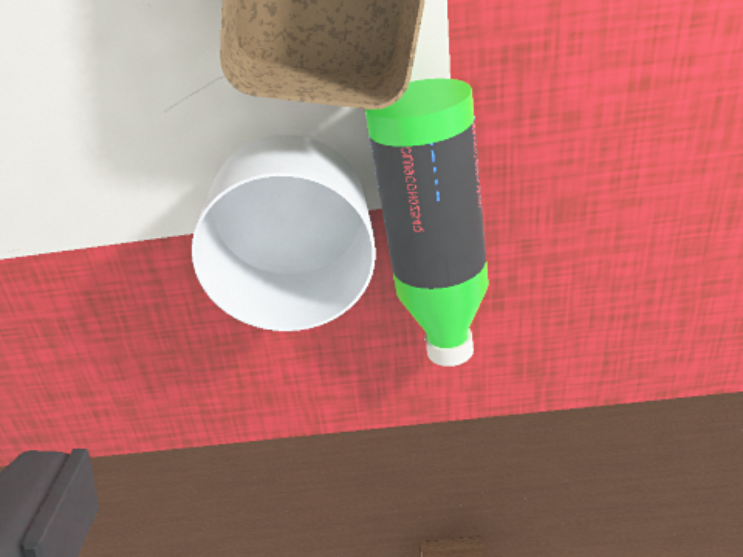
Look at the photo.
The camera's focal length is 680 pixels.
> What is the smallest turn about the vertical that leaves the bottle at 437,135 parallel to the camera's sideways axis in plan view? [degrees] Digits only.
81
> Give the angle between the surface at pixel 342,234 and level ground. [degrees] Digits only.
0
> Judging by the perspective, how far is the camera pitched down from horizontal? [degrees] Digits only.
57
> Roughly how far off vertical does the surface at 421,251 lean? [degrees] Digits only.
67
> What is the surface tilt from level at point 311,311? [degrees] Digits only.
89
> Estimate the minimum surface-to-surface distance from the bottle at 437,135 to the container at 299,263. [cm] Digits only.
0.8
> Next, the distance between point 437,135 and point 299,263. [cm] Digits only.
13.9
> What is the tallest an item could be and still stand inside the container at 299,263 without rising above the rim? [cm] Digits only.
5.7
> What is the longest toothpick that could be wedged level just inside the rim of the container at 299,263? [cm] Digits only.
9.7
